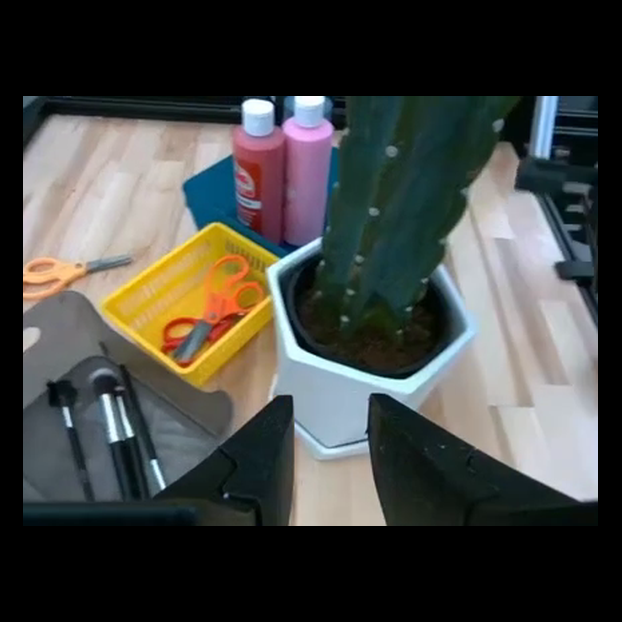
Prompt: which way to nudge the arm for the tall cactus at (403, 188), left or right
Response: Right.

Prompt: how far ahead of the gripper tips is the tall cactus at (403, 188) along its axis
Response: 10.2 cm.

